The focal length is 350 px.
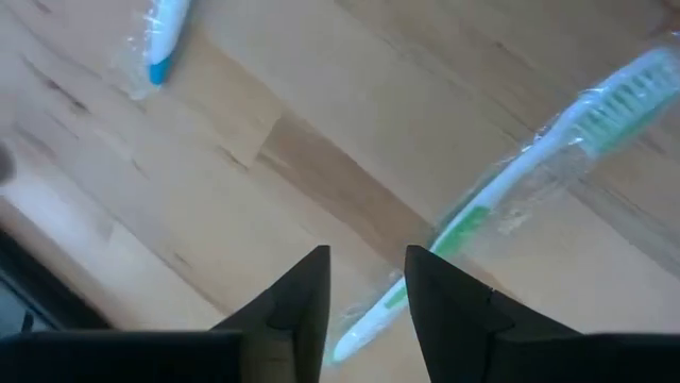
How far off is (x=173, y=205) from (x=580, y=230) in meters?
0.194

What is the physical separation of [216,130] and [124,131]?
0.062 m

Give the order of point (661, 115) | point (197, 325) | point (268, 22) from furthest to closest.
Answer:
point (197, 325), point (268, 22), point (661, 115)

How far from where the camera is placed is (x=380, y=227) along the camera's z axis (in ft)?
0.499

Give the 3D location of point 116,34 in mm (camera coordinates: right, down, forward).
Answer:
(-111, -78, 167)

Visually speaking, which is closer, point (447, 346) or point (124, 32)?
point (447, 346)

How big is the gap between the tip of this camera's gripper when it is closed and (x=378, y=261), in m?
0.050

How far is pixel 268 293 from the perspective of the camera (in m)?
0.072

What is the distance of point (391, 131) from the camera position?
137 millimetres

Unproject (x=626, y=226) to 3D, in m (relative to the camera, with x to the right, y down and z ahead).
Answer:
(0.100, 0.011, 0.119)

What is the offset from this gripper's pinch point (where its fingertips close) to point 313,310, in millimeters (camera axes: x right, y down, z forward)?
(-16, 4, -39)

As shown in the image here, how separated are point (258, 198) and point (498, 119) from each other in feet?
0.366

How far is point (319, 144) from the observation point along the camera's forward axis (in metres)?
0.149

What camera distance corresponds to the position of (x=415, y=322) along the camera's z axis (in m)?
0.095

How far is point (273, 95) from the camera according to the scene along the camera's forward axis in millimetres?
149

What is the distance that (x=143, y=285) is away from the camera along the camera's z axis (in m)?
0.226

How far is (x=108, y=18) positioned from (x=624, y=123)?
221mm

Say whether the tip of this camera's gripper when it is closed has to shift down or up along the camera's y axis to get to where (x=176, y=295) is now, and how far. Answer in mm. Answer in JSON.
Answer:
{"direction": "down", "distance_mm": 44}

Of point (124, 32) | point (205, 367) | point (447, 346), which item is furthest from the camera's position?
point (124, 32)

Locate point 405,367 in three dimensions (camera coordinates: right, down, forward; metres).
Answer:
(0.032, 0.087, 0.173)

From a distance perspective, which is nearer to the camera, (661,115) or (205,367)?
(205,367)

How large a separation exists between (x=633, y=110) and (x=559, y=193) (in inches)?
1.32

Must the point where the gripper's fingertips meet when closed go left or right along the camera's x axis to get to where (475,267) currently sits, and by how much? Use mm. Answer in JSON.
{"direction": "right", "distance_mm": 45}

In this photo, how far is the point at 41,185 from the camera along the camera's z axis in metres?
0.228

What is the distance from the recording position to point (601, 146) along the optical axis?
0.114 metres

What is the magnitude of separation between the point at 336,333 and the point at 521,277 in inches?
3.77

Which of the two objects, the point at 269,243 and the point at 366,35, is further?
the point at 269,243
